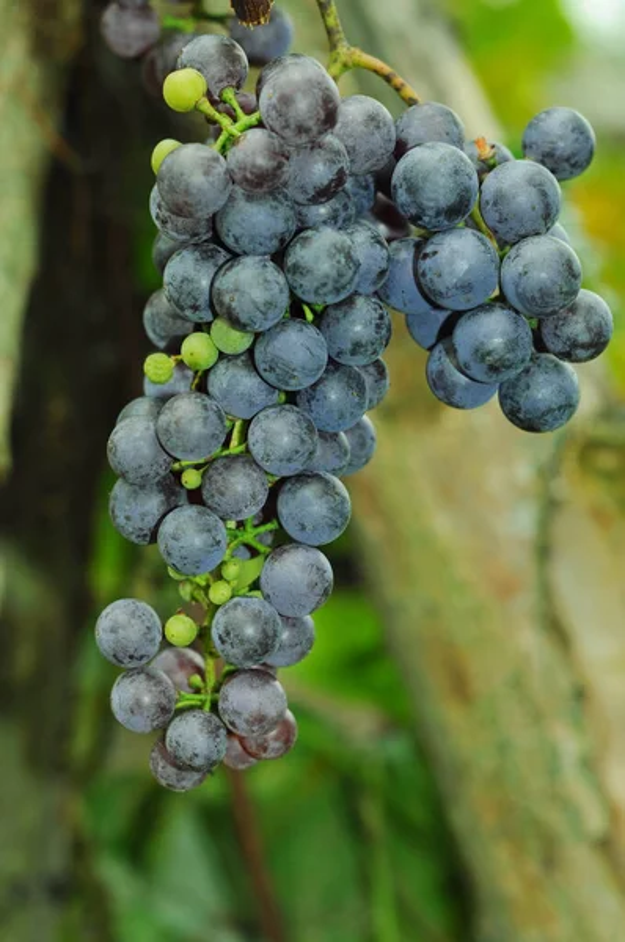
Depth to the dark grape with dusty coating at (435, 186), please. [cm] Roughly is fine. The depth is 31 cm.
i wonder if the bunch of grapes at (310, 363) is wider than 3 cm yes
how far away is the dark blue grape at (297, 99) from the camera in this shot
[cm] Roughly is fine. Somewhere near 30 cm.
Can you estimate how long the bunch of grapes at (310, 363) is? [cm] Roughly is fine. 15 cm end to end.
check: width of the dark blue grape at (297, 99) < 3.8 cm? yes
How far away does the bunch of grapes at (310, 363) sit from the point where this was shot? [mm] About 311 mm.
